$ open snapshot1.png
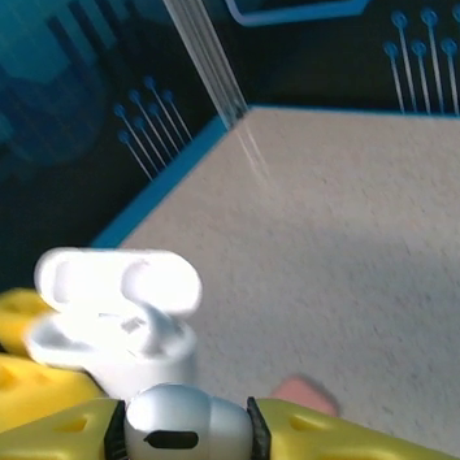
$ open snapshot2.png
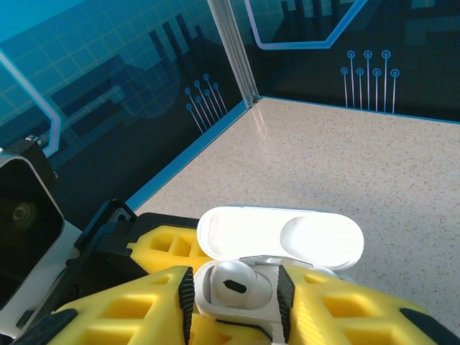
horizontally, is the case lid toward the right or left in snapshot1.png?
Left.
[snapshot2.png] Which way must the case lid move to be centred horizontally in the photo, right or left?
Left.
